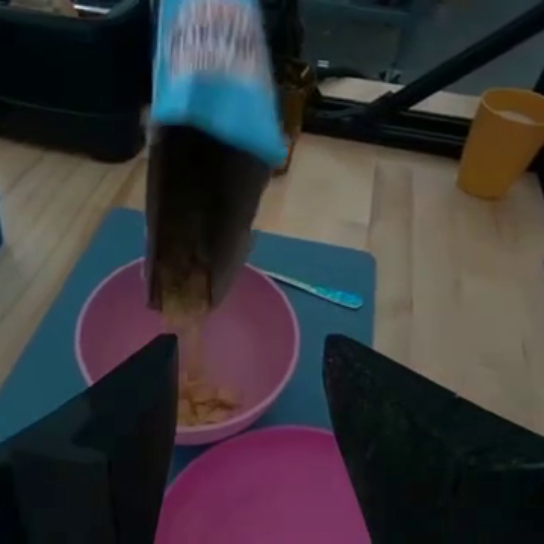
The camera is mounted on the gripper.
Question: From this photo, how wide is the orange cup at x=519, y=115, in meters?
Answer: ~0.071 m

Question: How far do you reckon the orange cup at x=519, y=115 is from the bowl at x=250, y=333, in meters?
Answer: ~0.418 m

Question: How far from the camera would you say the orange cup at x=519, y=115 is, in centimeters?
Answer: ~54.4 cm

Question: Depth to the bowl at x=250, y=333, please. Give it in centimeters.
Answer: ~38.3 cm

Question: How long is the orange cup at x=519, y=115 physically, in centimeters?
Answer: ~12.1 cm

